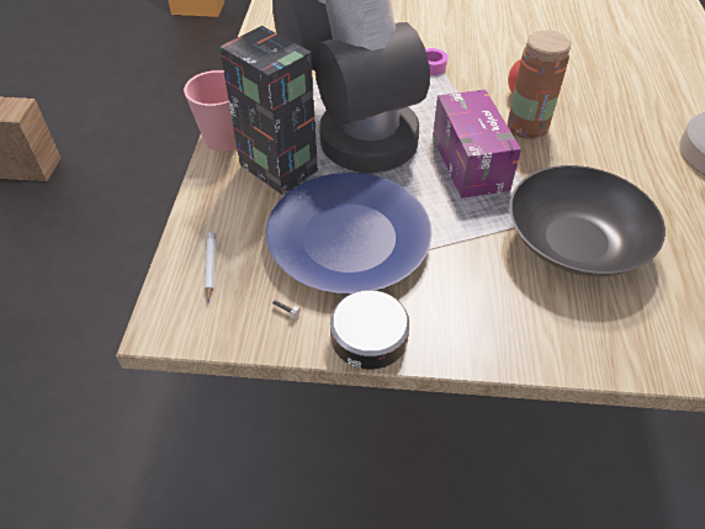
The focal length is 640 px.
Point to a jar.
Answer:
(539, 84)

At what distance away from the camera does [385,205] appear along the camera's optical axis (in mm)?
828

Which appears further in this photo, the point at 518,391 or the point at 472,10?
the point at 472,10

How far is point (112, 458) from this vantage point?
1.589m

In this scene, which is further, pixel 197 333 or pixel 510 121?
pixel 510 121

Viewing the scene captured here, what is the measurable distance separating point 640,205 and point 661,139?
0.199m

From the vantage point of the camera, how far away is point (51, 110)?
2.510 meters

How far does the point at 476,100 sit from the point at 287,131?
265 mm

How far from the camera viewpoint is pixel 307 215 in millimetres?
819

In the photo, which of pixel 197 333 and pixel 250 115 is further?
pixel 250 115

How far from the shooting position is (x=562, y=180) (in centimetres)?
82.7

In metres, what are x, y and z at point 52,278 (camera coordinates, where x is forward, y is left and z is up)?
(1.962, 0.913, -0.041)

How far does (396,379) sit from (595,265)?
0.935ft

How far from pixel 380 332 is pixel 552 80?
0.433 meters

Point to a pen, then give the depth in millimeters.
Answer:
(210, 264), 764 millimeters

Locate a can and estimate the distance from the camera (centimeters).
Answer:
[370, 329], 67.2 centimeters

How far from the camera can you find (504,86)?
1017 millimetres

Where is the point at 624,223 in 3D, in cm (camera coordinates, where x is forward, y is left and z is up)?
(80.0, -33.8, 5.1)

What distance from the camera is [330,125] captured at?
35.16 inches

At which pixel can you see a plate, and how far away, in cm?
(349, 232), 80.3 cm

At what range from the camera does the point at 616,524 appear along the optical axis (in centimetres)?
148.3
